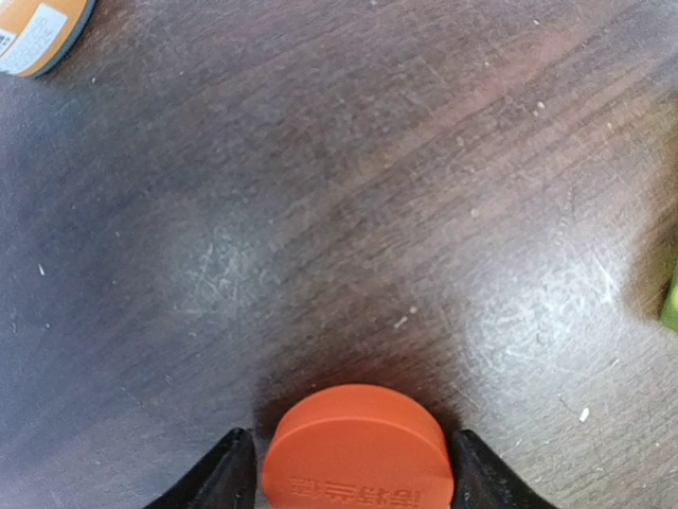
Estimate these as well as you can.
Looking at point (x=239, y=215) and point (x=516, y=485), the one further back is point (x=239, y=215).
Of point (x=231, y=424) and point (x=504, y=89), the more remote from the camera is point (x=231, y=424).
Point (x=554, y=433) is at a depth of 9.2 centimetres.
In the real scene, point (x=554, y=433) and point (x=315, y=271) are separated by 9.0 centimetres, point to point.
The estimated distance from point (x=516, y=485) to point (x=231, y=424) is 8.2 centimetres.
